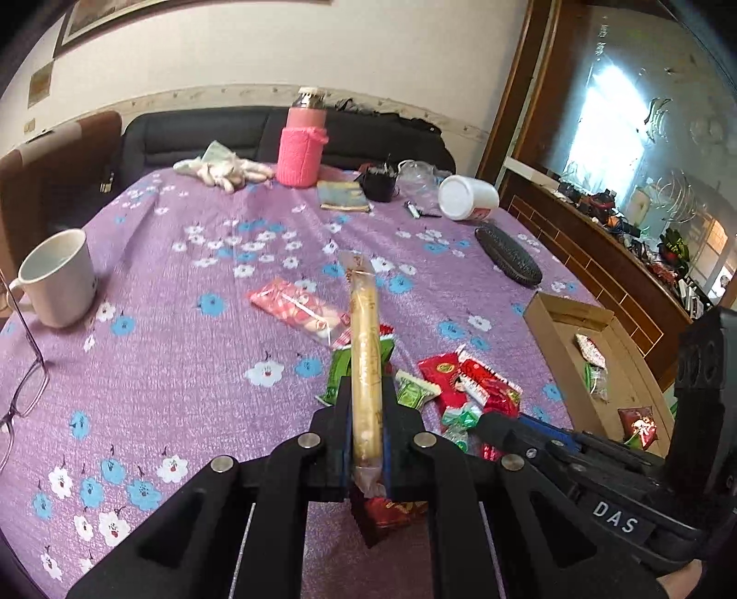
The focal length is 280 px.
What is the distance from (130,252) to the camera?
0.235m

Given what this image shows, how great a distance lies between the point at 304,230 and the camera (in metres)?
0.350

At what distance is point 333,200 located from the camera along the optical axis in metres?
0.439

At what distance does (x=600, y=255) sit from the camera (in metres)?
0.766

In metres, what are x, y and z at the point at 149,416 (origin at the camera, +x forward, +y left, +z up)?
(0.137, 0.144, -0.071)

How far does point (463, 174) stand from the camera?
5.551 ft

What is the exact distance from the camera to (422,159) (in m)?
1.380

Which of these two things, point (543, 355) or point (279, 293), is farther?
point (543, 355)

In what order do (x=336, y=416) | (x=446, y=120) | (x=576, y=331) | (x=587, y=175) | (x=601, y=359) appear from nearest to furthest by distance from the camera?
(x=336, y=416)
(x=601, y=359)
(x=576, y=331)
(x=587, y=175)
(x=446, y=120)

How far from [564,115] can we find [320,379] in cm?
178.5

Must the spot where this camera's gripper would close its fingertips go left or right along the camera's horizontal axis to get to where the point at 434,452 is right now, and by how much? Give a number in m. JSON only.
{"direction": "right", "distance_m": 0.020}

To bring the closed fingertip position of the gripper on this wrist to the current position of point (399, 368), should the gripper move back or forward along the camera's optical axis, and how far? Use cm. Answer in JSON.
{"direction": "forward", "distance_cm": 8.4}

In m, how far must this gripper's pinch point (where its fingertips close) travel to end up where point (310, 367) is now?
0.085

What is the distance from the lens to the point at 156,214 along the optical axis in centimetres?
31.5

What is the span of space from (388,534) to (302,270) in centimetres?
24.4

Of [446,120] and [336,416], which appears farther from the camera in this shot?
[446,120]

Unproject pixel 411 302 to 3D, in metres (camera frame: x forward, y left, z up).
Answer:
(0.282, -0.046, 0.008)

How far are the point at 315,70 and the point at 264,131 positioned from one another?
1.625 feet

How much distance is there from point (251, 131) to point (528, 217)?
1.393 meters

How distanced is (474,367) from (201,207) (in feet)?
1.377

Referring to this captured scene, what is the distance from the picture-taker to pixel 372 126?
4.136ft

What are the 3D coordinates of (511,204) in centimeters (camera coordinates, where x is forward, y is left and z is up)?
(125.7, -75.8, 54.8)

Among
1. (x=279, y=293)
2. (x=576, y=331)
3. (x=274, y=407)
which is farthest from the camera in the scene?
(x=576, y=331)

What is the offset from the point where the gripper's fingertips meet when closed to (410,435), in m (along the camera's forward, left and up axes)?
(-0.049, -0.014, -0.004)

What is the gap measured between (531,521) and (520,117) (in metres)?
1.826

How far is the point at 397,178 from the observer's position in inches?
20.16
